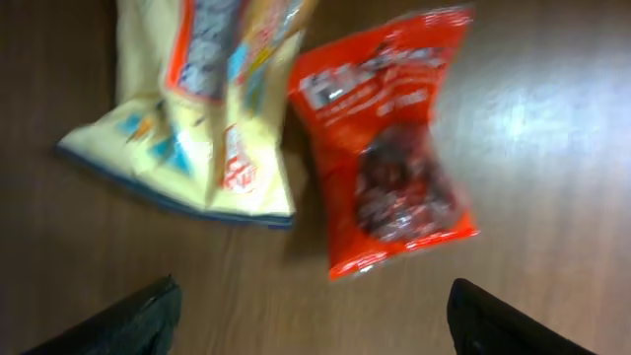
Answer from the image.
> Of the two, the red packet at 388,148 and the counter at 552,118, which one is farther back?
the counter
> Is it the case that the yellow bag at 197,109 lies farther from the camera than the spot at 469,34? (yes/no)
no
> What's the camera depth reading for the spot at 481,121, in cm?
That's 23.2 cm.
